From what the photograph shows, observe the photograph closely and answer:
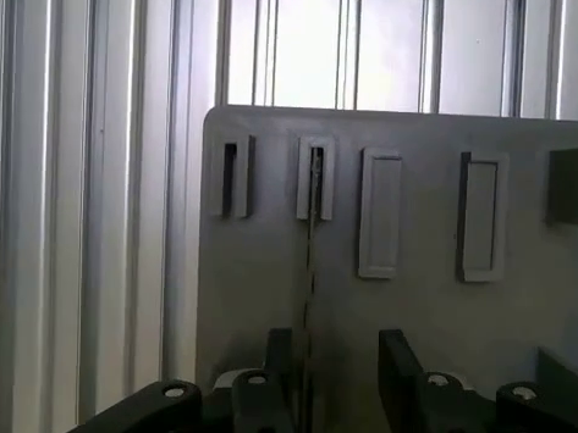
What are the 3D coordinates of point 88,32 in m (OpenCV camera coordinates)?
(-0.095, -0.087, 0.225)

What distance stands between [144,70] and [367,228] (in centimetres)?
12.8

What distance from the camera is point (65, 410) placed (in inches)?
9.26

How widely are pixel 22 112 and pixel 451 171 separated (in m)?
0.204

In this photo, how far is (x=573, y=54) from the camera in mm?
223

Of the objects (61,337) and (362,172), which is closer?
(362,172)

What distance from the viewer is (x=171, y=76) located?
0.227 meters

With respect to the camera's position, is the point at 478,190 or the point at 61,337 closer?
the point at 478,190

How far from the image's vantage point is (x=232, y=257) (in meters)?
0.224

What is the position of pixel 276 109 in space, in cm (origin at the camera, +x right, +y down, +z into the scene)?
(-0.6, -5.0, 22.0)

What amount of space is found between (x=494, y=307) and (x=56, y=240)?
20.9 centimetres

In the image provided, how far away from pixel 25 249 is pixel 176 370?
0.093m

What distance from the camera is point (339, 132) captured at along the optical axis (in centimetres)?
21.9

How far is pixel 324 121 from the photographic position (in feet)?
0.721

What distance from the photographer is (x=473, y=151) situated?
21.1 centimetres

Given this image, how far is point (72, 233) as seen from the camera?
0.757ft

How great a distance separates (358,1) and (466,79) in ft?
0.209

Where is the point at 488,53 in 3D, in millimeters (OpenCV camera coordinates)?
(95, -78, 223)

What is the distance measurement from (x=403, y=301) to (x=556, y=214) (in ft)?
0.260

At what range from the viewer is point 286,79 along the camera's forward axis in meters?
0.225
